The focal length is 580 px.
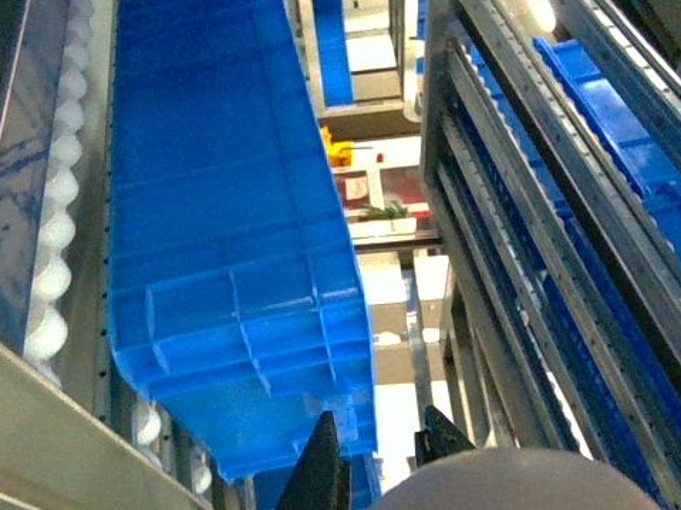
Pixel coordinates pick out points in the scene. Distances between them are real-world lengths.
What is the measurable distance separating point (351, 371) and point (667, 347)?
0.43 meters

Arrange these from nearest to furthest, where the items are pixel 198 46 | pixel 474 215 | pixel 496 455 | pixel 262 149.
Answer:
pixel 496 455 → pixel 262 149 → pixel 198 46 → pixel 474 215

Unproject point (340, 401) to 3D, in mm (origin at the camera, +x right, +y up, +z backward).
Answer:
(0, -117, -450)

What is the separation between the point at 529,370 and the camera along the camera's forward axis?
3.545 ft

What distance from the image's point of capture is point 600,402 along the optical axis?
0.86 meters

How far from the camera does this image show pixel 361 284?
357 mm

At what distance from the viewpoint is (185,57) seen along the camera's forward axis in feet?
1.75

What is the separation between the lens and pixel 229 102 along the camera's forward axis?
0.48 metres

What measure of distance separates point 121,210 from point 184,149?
7.2 cm

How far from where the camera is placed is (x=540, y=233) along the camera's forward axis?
92.1 cm

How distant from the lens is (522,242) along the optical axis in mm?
1068

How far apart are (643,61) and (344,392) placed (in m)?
0.46

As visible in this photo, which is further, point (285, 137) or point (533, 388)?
point (533, 388)

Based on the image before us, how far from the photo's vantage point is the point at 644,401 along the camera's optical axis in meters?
0.71

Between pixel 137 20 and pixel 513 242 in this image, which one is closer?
pixel 137 20

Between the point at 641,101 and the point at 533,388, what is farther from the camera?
the point at 533,388

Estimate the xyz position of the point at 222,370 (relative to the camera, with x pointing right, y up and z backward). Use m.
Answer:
(-0.079, -0.077, -0.375)

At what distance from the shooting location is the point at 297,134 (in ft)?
1.46

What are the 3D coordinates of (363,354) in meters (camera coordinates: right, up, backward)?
(0.016, -0.071, -0.403)

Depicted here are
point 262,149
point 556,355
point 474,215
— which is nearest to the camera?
point 262,149

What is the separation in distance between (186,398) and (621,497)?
1.207 feet

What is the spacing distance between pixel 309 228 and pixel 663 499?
1.949ft

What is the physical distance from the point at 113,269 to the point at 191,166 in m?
0.10
